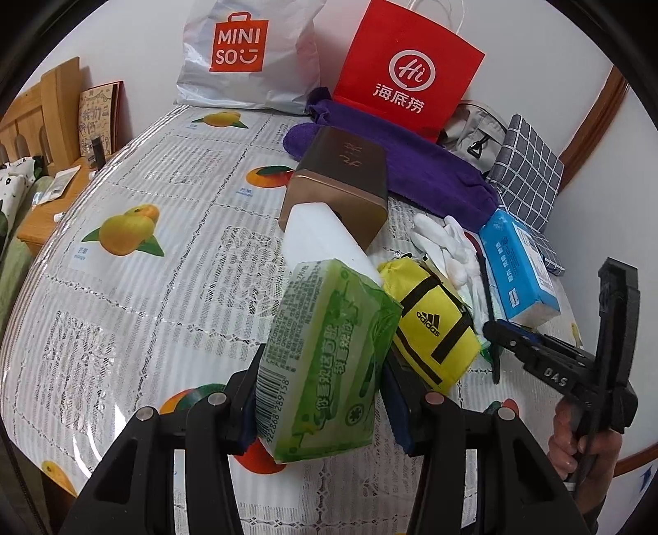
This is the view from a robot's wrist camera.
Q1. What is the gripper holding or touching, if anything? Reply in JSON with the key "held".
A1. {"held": "green and white plastic packet"}

Q2. Find the depth of the green tissue pack at [325, 362].
A2. 77 millimetres

Q3. Distance of the bronze tin at [341, 181] from the lens?
A3. 180 millimetres

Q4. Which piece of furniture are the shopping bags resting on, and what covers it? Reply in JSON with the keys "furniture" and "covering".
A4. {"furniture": "table", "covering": "tablecloth printed with text and fruit"}

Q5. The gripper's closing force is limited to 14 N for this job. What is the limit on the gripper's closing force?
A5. The closing force is limited to 14 N.

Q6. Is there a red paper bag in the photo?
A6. Yes, there is a red paper bag at the back of the table.

